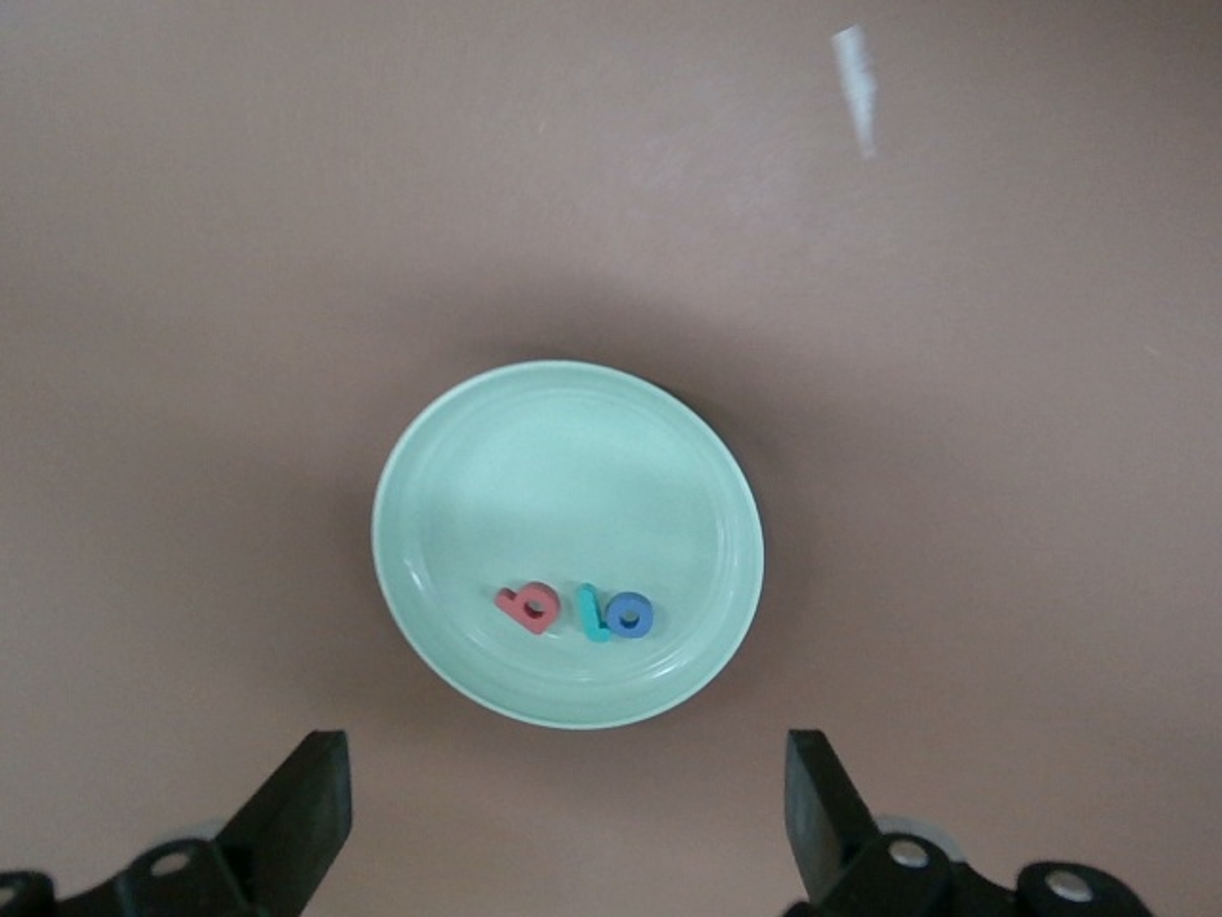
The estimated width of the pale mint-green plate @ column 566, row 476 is 19.7 centimeters.
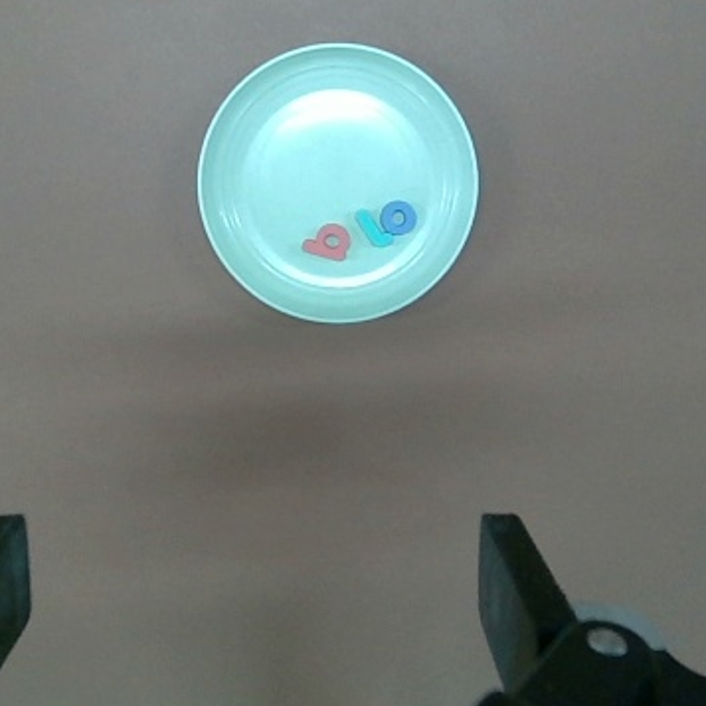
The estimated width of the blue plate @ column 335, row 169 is 19.6 centimeters.
